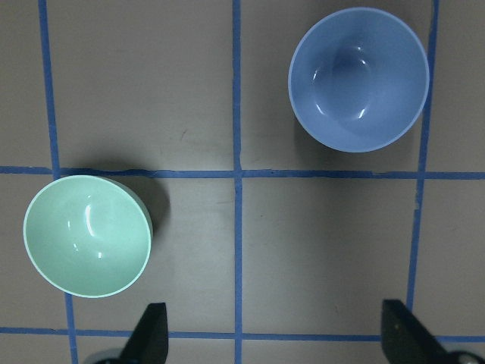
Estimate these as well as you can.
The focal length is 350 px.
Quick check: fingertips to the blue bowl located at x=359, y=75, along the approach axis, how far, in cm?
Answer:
28.9 cm
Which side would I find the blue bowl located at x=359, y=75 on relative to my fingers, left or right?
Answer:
right
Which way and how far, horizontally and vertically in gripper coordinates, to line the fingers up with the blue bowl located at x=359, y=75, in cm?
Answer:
12.5 cm to the right; 15.8 cm up
